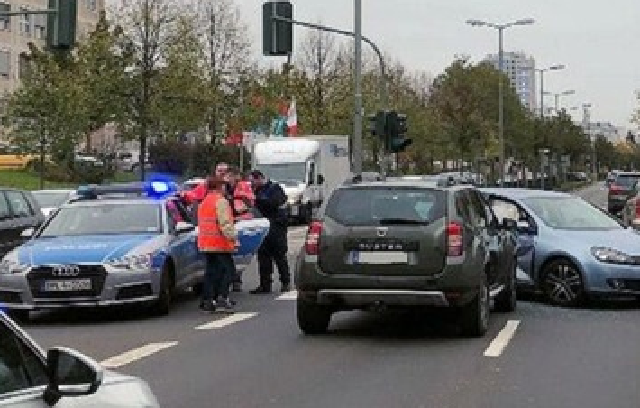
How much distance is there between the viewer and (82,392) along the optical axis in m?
3.99

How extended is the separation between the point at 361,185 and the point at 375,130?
65.1ft

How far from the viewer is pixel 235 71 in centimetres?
6056

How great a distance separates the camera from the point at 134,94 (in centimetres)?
5250

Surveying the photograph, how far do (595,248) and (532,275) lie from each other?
0.93 metres

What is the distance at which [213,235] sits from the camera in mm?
15287

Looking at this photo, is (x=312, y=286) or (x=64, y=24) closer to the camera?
(x=312, y=286)

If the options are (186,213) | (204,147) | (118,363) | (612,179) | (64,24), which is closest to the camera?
(118,363)

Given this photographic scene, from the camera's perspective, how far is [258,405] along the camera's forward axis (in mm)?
9044

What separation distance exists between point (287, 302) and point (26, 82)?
38544mm

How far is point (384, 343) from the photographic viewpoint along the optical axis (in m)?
12.3

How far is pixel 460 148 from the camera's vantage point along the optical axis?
7599 cm

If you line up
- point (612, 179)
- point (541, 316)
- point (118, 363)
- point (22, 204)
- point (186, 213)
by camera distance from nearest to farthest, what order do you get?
point (118, 363), point (541, 316), point (186, 213), point (22, 204), point (612, 179)

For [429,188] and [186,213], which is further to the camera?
[186,213]

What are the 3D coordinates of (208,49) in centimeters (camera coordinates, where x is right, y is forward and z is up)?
(-527, 5956, 727)

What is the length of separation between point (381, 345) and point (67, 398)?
830 cm

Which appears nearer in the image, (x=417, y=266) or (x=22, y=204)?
(x=417, y=266)

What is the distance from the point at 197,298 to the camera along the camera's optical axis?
17.4 metres

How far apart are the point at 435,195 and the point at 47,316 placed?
211 inches

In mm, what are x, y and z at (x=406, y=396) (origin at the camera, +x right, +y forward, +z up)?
(644, 9361, -1428)

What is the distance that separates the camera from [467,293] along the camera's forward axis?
12.4 m

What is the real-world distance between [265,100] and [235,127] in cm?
308

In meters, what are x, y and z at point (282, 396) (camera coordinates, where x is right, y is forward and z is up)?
(-0.28, 9.41, -1.43)
